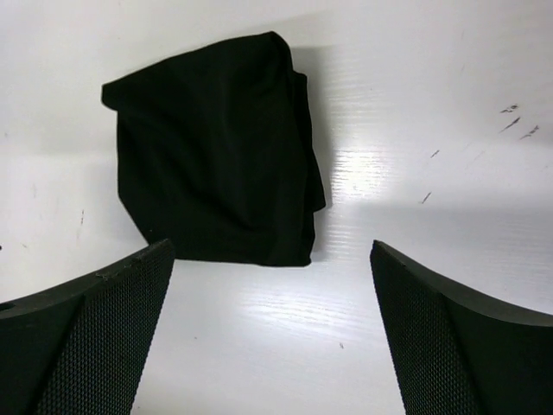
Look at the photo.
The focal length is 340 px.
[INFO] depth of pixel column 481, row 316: 0.070 m
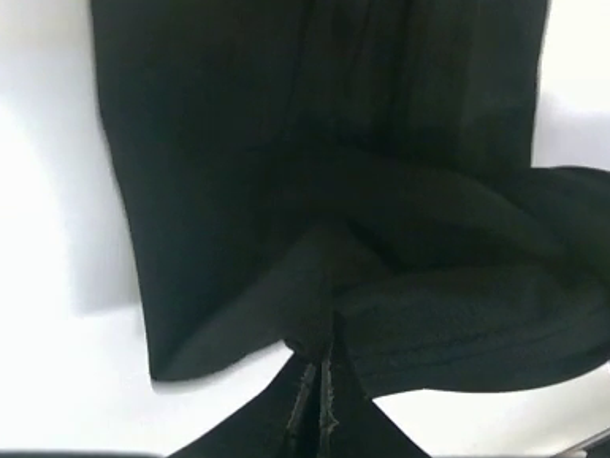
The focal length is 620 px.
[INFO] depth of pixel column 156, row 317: 0.243 m
